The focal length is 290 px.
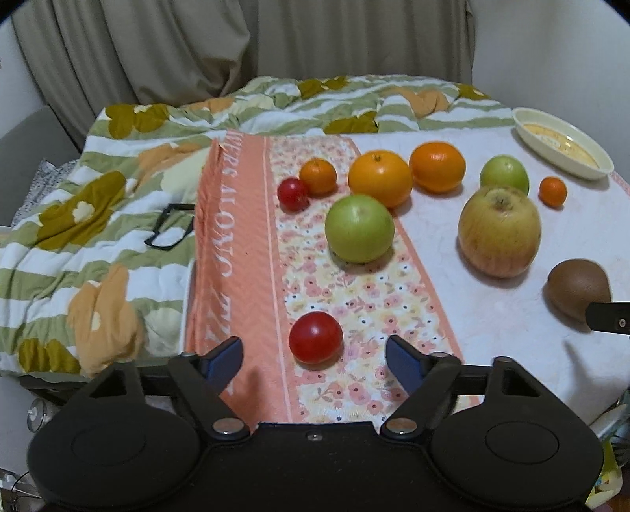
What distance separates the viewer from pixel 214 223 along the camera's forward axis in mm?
263

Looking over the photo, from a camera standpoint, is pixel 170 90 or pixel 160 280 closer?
pixel 160 280

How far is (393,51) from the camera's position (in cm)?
113.2

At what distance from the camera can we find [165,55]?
874mm

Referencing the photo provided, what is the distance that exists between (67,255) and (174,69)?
0.930 meters

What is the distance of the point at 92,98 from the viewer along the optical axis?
910mm

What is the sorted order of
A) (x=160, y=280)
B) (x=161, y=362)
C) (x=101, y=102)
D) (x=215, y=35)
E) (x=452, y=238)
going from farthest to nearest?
(x=101, y=102), (x=215, y=35), (x=160, y=280), (x=452, y=238), (x=161, y=362)

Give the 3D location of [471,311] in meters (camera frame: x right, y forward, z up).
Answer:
(0.112, 0.191, -0.027)

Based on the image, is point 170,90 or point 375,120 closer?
point 375,120

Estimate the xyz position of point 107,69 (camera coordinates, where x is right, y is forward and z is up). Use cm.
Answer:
(-95.3, 83.6, 93.8)

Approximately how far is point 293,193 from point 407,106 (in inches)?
28.62

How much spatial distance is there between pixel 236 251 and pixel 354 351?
0.136 meters

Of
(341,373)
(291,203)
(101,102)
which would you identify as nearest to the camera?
(341,373)

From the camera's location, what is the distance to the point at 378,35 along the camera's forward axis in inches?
41.52

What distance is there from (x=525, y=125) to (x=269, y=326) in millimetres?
516

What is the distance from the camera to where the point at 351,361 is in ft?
0.595

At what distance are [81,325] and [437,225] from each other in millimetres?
652

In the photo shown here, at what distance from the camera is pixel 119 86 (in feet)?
3.032

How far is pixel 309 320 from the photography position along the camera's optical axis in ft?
0.577

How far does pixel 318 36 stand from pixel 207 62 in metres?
0.526

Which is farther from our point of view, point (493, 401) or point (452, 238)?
point (452, 238)

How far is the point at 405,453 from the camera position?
53 mm

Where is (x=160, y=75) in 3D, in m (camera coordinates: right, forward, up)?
(-0.685, 0.937, 0.874)
